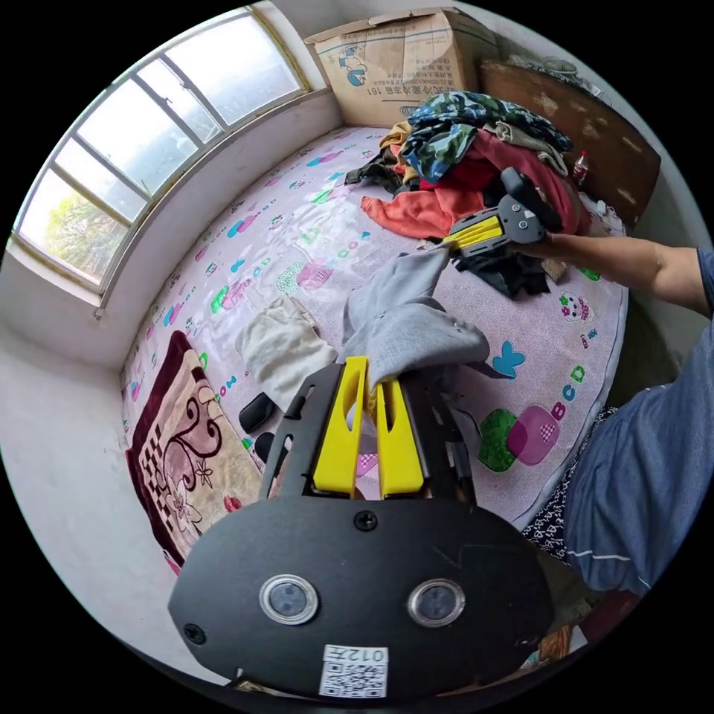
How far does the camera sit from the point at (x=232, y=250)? 37.1in.
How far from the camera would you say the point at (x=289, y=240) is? 31.7in.
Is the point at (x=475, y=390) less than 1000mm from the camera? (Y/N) Y.
